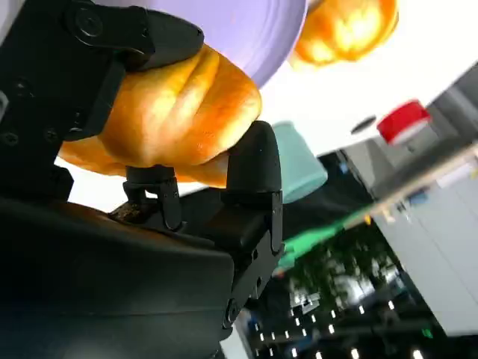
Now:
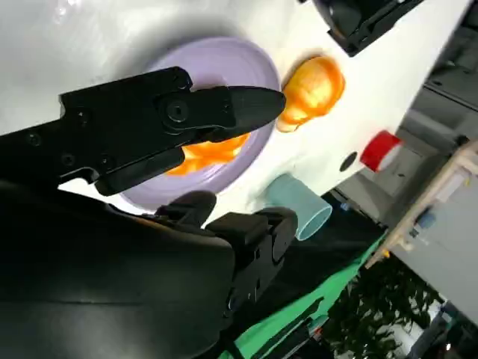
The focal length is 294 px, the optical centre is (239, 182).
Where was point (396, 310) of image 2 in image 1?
[358, 267]
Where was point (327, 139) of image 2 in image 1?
[348, 93]
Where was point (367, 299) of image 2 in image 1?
[335, 253]
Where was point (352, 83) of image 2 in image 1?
[405, 28]
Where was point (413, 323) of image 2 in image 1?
[368, 280]
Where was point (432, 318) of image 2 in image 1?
[387, 281]
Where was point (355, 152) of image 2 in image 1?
[374, 118]
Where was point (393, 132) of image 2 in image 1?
[424, 106]
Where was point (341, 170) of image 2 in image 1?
[353, 132]
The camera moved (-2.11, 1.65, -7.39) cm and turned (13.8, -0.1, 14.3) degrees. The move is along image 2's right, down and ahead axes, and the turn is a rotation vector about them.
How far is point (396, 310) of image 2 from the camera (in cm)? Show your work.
Same point in image 1: (358, 267)
Lens distortion: small
With the camera's turn undone = (358, 267) rotated by (-13.8, 0.1, -14.3) degrees = (398, 313)
Shift in y = 313 - 310 = 3 px, too small to triangulate
Depth by eye: about 355.9 cm
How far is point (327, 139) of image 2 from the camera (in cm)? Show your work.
Same point in image 1: (348, 93)
Lens distortion: small
With the camera's turn undone = (348, 93) rotated by (-13.8, 0.1, -14.3) degrees = (327, 143)
Shift in y = 143 - 139 = 4 px, too small to triangulate
Depth by eye: about 52.9 cm
